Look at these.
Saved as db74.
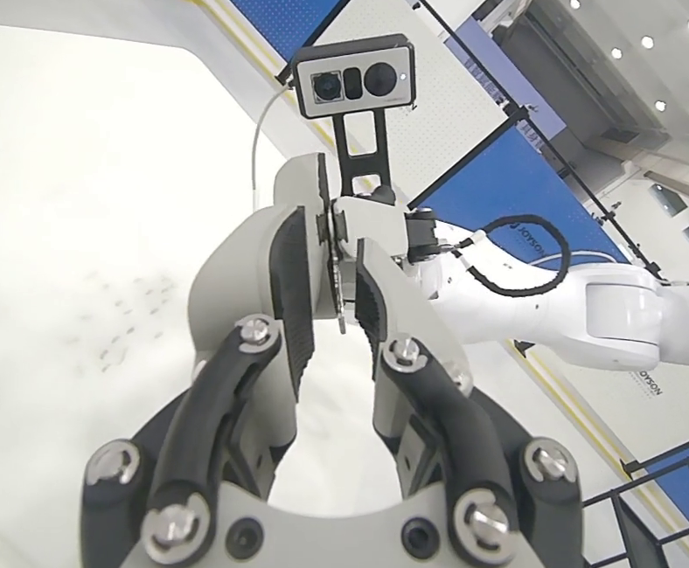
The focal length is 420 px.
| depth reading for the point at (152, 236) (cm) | 39 |
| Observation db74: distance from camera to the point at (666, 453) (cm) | 372 |
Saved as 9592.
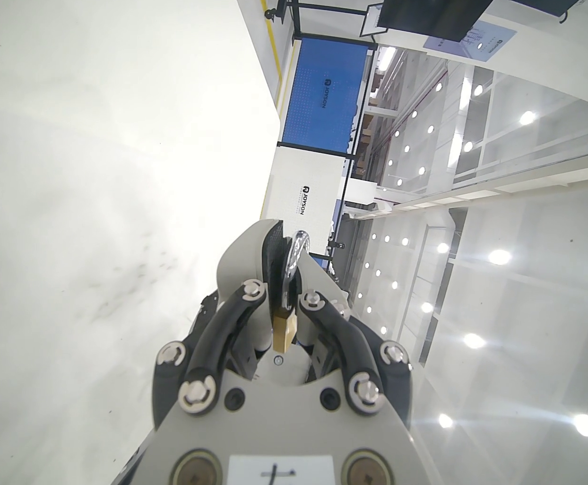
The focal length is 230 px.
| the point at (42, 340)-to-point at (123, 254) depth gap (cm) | 5 |
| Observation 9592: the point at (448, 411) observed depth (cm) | 464 |
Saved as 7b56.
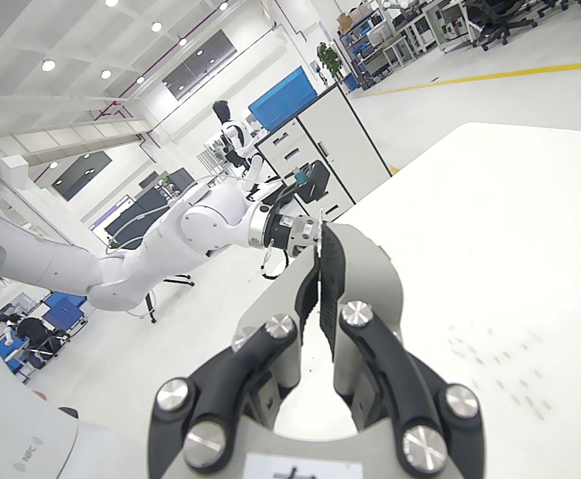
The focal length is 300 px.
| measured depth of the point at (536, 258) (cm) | 30 |
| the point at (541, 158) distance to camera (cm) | 41 |
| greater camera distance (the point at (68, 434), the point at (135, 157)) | point at (135, 157) |
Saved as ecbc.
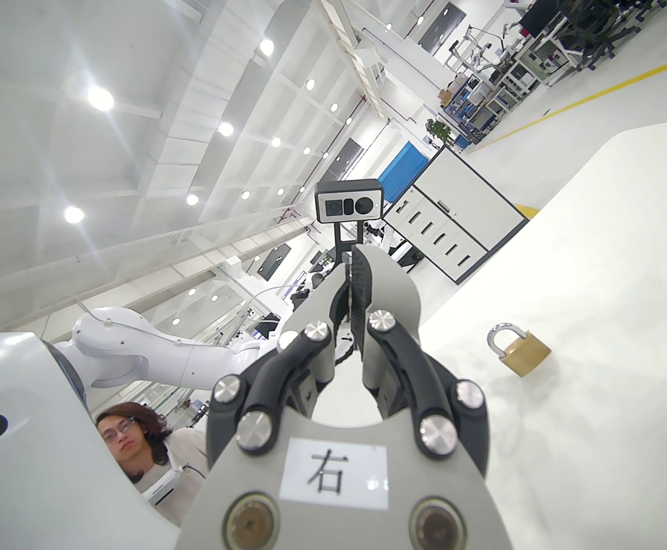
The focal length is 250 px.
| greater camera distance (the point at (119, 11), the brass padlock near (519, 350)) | point at (119, 11) |
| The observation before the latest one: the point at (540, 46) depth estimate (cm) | 252 |
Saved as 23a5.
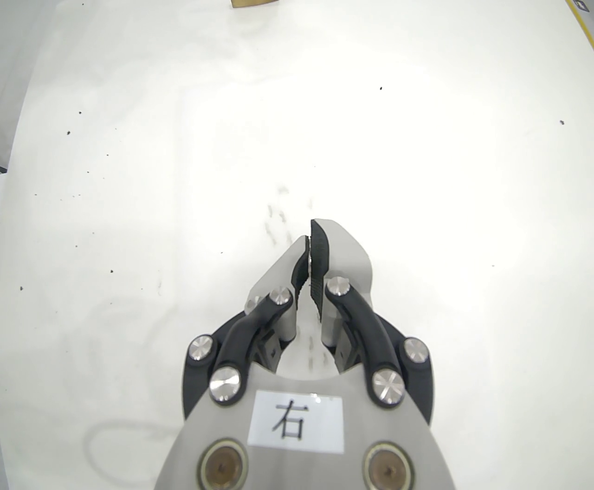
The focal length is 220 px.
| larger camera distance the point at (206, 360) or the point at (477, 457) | point at (477, 457) |
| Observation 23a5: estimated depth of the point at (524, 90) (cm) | 17 |
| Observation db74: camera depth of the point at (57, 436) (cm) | 25 |
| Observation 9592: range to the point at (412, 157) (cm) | 638 |
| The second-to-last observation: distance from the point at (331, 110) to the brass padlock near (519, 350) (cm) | 647 |
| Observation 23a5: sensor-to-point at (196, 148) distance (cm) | 17 |
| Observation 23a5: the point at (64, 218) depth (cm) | 16 |
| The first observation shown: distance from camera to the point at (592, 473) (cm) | 335 |
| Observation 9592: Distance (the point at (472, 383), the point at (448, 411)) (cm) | 87 |
